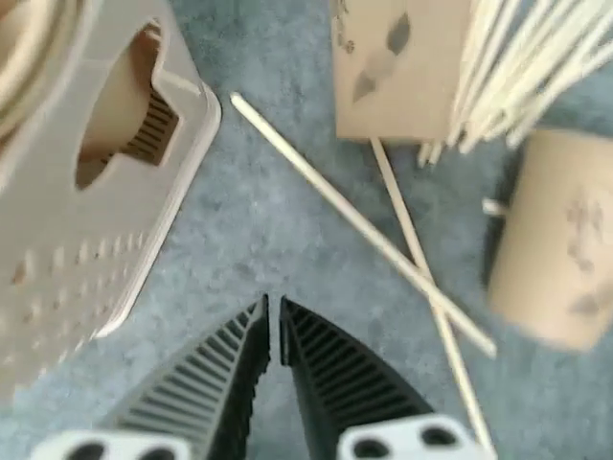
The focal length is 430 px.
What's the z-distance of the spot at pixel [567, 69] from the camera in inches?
8.2 inches
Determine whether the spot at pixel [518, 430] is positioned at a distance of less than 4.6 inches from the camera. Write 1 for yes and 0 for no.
0
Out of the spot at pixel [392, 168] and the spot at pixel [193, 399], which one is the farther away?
the spot at pixel [392, 168]
